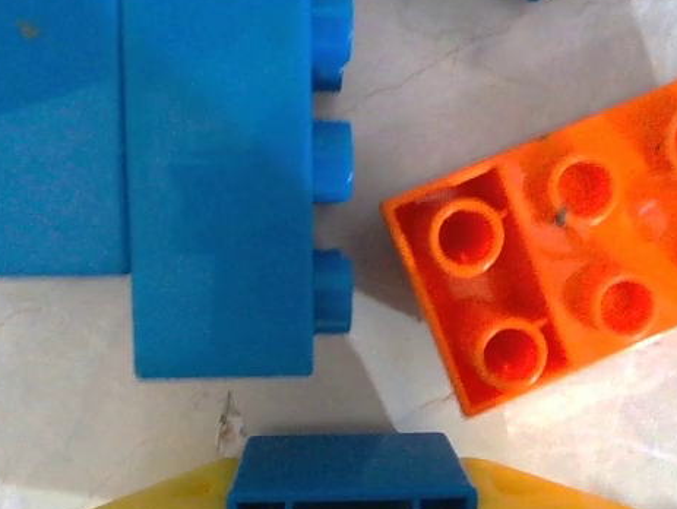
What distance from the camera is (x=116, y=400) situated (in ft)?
0.304

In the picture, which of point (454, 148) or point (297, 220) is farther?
point (454, 148)

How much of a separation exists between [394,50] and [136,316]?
0.058 metres

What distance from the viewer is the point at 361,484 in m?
0.074

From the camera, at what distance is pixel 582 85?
93mm

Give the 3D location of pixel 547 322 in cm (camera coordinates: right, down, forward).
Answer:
(2.8, 0.9, 7.7)

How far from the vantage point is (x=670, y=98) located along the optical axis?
0.075 m

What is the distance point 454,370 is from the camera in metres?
0.076

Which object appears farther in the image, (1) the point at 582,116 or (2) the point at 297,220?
(1) the point at 582,116

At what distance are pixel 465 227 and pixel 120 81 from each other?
1.75 inches

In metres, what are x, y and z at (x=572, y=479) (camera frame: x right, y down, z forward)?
(0.041, 0.039, 0.098)

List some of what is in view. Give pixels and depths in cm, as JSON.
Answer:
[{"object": "small blue brick", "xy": [353, 484], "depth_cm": 7.4}, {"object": "long blue brick", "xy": [221, 142], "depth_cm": 6.0}, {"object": "table", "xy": [19, 388], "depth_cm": 9.2}, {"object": "orange brick", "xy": [604, 265], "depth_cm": 7.5}]

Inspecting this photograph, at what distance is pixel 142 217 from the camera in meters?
0.060

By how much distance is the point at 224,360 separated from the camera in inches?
2.44

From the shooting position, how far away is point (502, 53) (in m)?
0.092

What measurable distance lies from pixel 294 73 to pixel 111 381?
0.060 metres

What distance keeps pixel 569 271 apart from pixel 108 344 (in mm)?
70
